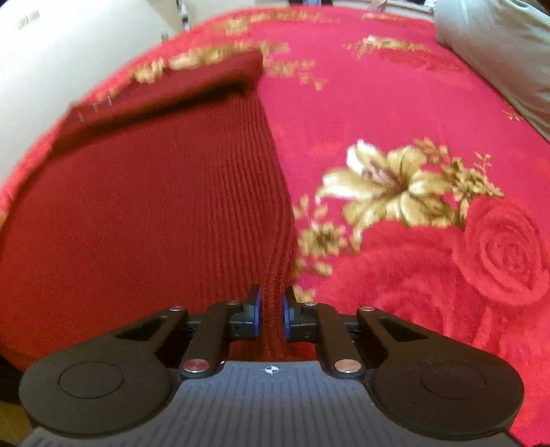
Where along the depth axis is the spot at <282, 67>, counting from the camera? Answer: 418 millimetres
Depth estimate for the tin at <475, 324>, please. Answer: This photo doesn't show any tin.
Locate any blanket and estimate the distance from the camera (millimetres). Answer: <395, 86>, 351 millimetres
